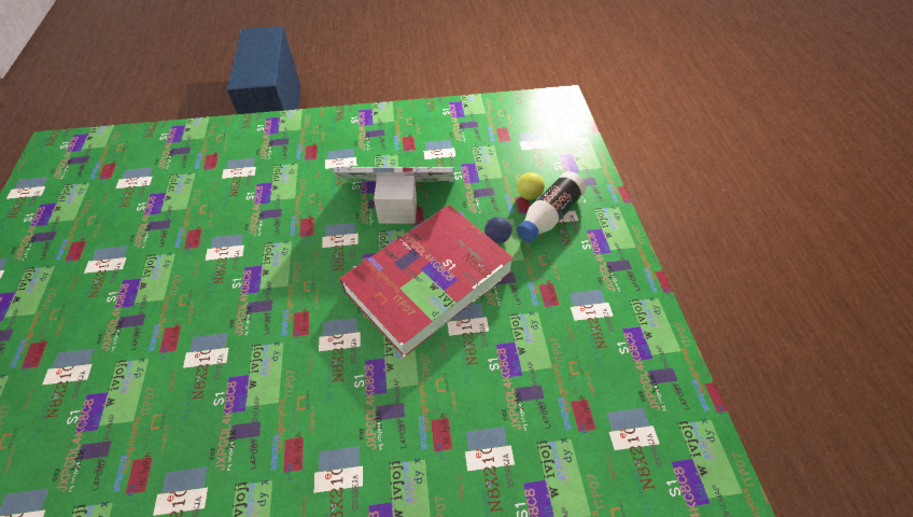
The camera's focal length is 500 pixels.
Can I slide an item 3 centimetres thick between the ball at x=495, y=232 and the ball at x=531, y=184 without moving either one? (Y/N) Y.
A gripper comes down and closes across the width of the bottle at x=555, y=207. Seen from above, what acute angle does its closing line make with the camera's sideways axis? 40°.
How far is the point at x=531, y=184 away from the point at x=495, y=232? 11 centimetres.
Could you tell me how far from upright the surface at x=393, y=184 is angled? 90°.
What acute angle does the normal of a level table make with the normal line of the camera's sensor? 36°.
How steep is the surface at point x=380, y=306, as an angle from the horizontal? 0°.
